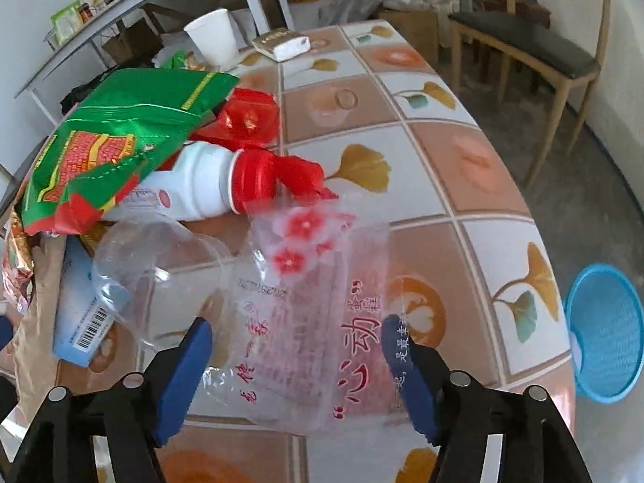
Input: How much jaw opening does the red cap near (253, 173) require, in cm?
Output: Approximately 2.8 cm.
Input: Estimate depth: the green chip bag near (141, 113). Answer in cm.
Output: Approximately 16.6 cm.
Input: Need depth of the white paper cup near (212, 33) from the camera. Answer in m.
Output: Approximately 0.355 m.
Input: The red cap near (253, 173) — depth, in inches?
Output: Approximately 6.5 in.
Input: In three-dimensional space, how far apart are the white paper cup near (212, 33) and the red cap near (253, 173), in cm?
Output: Approximately 37.7 cm.
